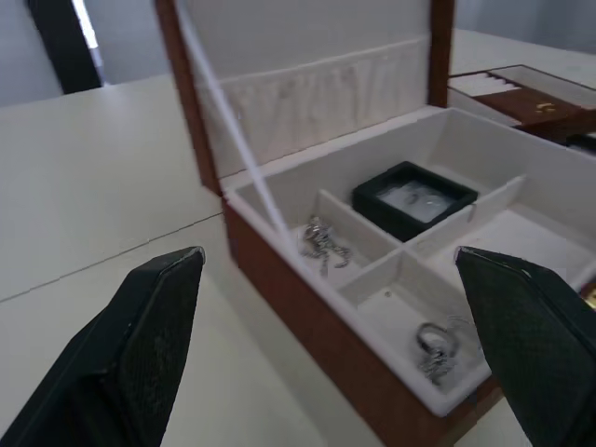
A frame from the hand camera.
| d(pixel (375, 401), pixel (317, 106)) (centimetres) | 19.6 |
| range pixel (523, 333) to pixel (535, 347) (centimetres) | 0.3 |
| pixel (375, 401) distance from viewpoint (centimetres) | 15.3 |
| pixel (83, 26) or pixel (423, 329) in front | pixel (423, 329) |
| camera range to pixel (535, 347) (centimetres) | 6.9 |
| camera depth of pixel (523, 333) (centimetres) | 7.2 |
| 3D distance between pixel (423, 329) and pixel (83, 26) (centimetres) | 77.3 |
| depth to pixel (317, 106) (centimetres) | 26.6 |
